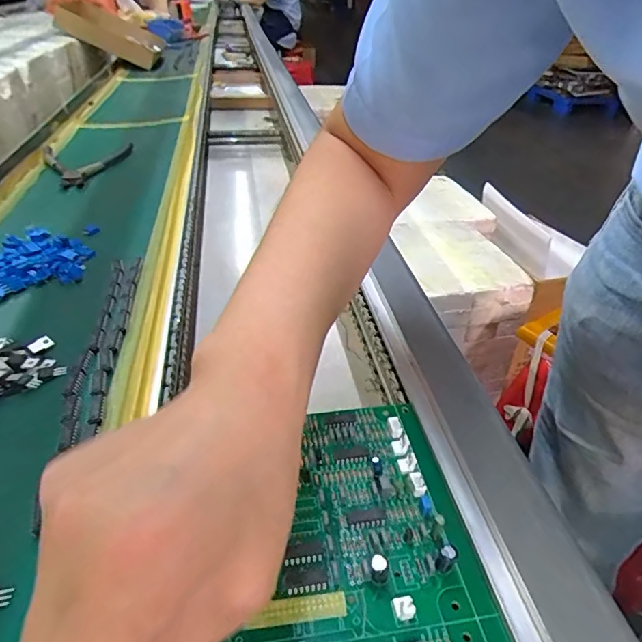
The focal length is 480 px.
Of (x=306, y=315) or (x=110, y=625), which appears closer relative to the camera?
(x=110, y=625)

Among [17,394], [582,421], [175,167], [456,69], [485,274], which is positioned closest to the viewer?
[456,69]

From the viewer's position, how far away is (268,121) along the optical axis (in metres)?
1.28

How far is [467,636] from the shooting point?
197 mm

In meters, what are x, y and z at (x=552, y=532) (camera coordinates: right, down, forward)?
(0.107, 0.098, 0.223)

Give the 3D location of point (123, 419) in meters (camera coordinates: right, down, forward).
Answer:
(-0.109, 0.055, 0.267)

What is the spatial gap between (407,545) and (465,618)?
37mm

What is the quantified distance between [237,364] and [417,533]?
0.13 m

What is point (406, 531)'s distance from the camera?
0.758 ft

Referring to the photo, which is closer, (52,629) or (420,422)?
(52,629)

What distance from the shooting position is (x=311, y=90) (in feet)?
7.96

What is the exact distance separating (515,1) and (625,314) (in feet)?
0.96

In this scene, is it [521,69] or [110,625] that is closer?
[110,625]

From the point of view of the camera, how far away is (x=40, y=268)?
1.301ft

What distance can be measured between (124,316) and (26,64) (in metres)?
0.86

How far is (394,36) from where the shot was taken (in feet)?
0.78

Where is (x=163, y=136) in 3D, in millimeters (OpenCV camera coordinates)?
(-238, -279, 729)

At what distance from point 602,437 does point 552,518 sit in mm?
305

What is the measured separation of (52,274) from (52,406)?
0.496 feet

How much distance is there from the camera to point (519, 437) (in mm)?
809

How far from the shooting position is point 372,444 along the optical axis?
0.893 ft

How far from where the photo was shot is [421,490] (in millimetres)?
244

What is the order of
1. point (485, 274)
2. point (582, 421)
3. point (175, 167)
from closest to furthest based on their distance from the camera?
point (582, 421) → point (175, 167) → point (485, 274)
